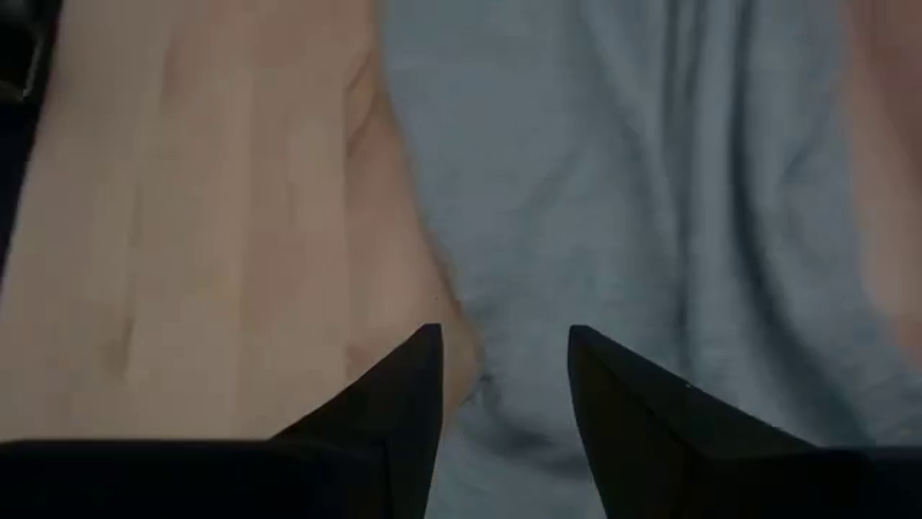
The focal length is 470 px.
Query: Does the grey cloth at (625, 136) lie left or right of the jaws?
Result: right
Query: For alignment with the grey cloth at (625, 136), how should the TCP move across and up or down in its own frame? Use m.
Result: right by 0.071 m, up by 0.032 m
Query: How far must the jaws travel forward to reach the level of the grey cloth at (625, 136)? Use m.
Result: around 0.147 m
